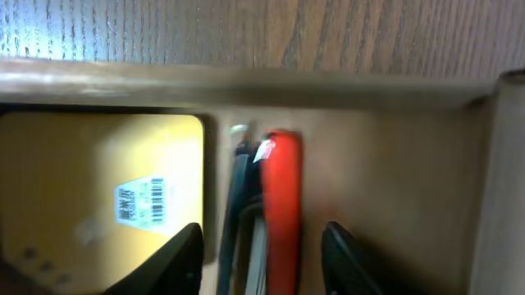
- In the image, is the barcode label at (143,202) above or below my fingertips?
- above
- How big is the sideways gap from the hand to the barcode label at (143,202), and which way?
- 5.2 cm to the left
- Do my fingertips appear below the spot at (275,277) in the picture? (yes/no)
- no
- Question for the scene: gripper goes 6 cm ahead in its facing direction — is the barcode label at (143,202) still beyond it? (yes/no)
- no
